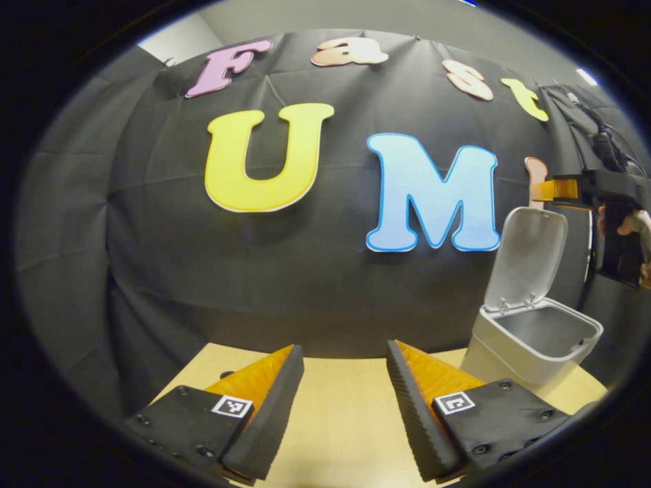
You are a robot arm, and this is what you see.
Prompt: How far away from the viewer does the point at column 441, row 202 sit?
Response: 483 mm

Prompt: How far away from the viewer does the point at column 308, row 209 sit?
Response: 505 mm

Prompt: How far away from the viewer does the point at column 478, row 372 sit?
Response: 254 mm

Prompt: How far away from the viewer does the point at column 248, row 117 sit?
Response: 478 mm

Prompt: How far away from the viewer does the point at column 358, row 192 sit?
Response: 496 mm

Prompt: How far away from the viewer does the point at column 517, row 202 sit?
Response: 474 mm

